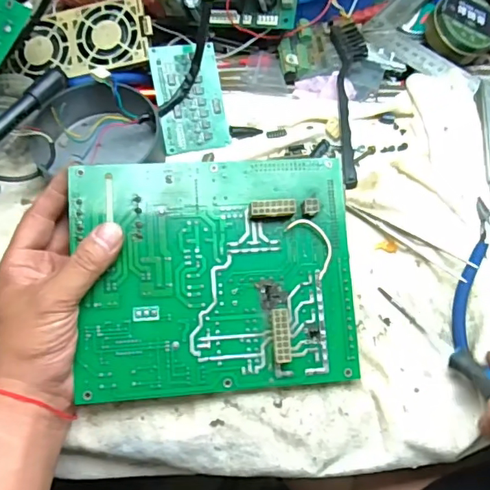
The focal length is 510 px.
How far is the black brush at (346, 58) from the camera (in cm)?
47.1
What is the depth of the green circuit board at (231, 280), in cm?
34.7
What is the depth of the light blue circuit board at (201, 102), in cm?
46.2
